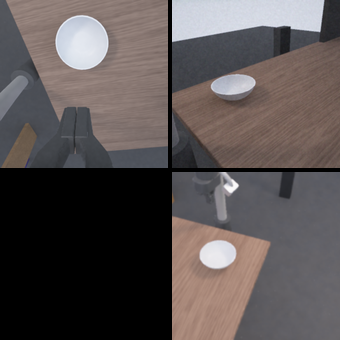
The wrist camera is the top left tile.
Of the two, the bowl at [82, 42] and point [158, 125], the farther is point [158, 125].
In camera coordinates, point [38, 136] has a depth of 1.713 m.
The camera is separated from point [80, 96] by 0.528 m.
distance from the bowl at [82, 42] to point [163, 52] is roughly 0.286 m
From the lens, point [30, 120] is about 1.550 m away.
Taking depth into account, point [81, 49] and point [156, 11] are 0.253 m apart.
